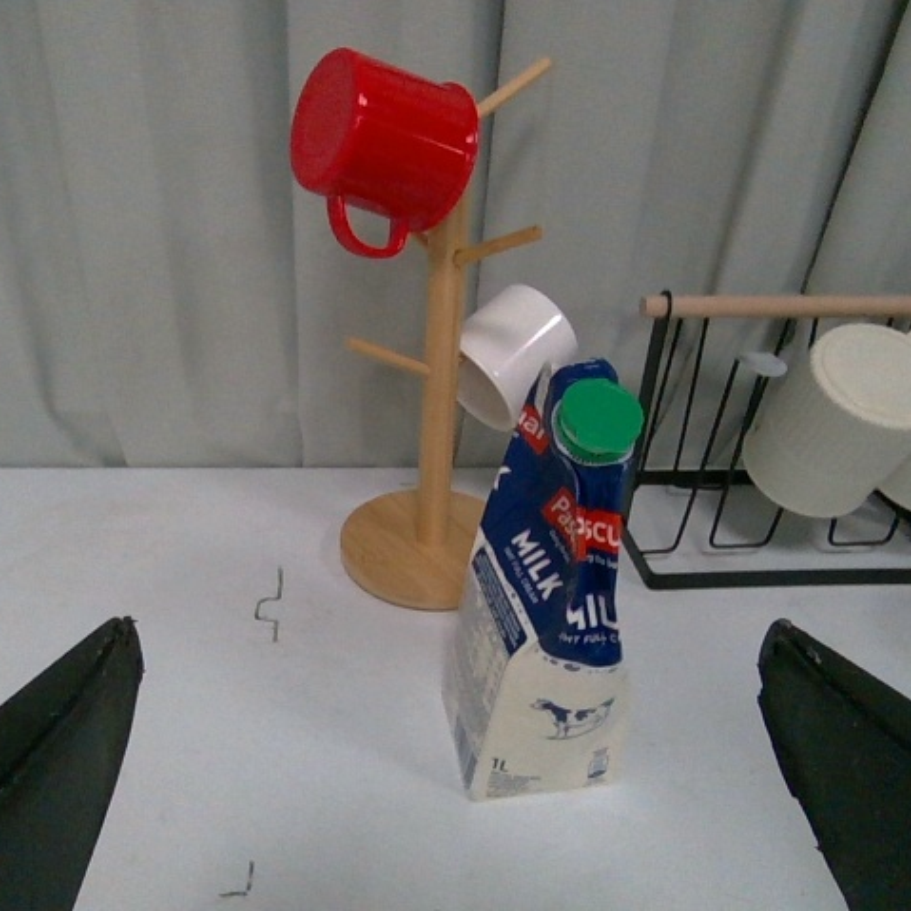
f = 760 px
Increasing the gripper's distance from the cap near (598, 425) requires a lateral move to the left.
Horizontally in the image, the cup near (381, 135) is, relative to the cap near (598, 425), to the left.
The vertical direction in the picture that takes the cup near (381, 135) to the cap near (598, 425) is down.
